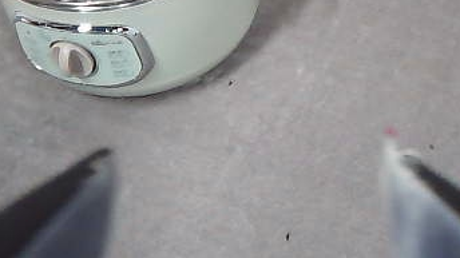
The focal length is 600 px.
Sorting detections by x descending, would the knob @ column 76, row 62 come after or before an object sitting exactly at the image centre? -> after
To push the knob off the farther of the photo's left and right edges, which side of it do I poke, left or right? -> left
